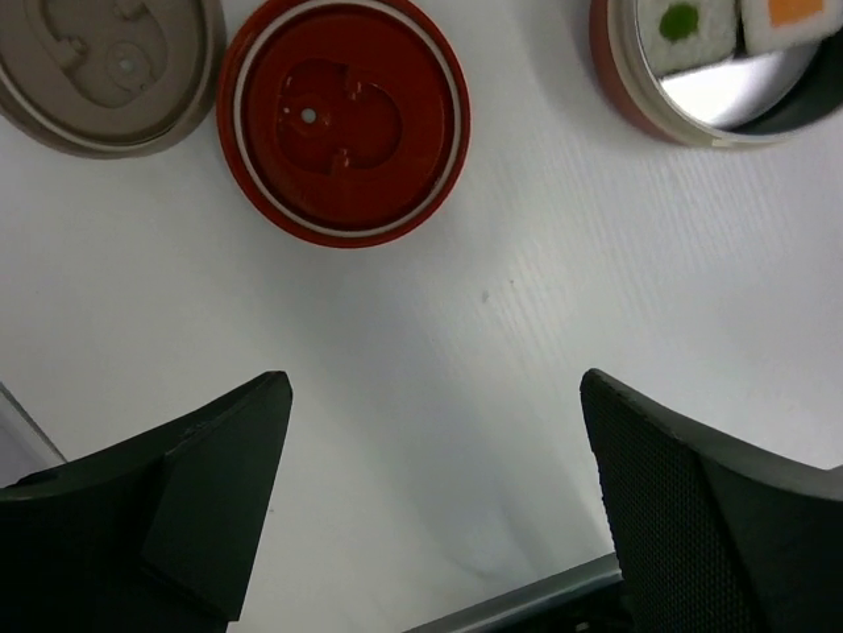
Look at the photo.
Q1. If the image were mirrored left to right before planning, on which side, left or right, would the grey round lid at 112,66 appear?
A1. right

Q2. If the grey round lid at 112,66 tows the red lid at 343,121 behind it, which way is the pair heading in the image, left or right?
A2. left

Q3. Sweeping right in the camera image, does the gripper travel away from or toward the red lid at 343,121?
A3. away from

